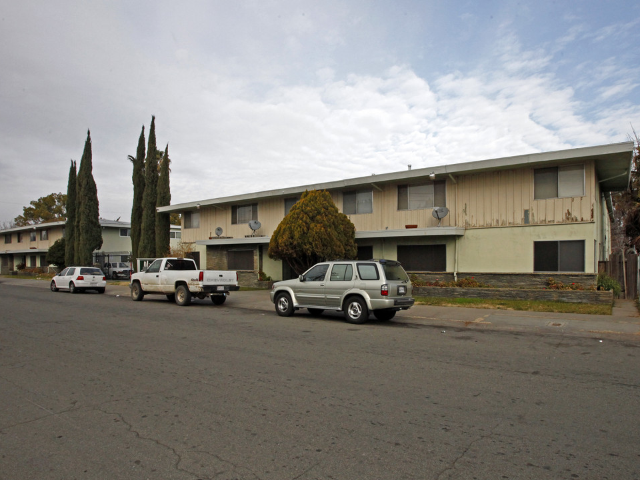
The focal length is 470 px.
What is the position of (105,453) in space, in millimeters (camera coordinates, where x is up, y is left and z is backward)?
(-1873, 1886, -4101)

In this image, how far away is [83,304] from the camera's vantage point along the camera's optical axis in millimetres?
17881

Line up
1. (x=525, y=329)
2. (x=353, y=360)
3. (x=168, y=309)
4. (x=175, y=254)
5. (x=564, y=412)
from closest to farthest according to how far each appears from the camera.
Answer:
1. (x=564, y=412)
2. (x=353, y=360)
3. (x=525, y=329)
4. (x=168, y=309)
5. (x=175, y=254)

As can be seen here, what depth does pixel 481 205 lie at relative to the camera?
745 inches

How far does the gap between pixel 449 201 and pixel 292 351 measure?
1298 centimetres

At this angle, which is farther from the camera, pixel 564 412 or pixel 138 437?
pixel 564 412

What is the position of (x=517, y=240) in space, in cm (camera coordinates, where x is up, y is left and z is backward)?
(-1, -743, -1801)

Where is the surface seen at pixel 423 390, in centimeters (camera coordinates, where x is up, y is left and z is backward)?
(-192, -131, -606)

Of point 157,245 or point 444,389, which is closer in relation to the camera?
point 444,389

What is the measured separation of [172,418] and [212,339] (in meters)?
5.01

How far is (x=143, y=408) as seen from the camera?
5.28 m

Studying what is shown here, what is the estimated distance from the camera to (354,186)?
859 inches

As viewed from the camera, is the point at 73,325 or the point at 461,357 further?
the point at 73,325

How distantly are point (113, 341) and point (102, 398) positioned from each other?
419 centimetres

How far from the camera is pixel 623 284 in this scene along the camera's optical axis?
20226mm

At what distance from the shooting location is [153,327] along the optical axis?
11.7 meters

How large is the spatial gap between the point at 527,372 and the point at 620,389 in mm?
1209

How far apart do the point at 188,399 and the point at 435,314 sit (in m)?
9.64

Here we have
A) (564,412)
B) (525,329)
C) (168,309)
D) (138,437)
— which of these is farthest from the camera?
(168,309)

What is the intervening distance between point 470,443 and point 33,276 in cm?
4944

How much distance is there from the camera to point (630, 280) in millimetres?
18136

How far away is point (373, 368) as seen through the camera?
726 cm

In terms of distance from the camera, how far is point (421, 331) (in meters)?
11.1
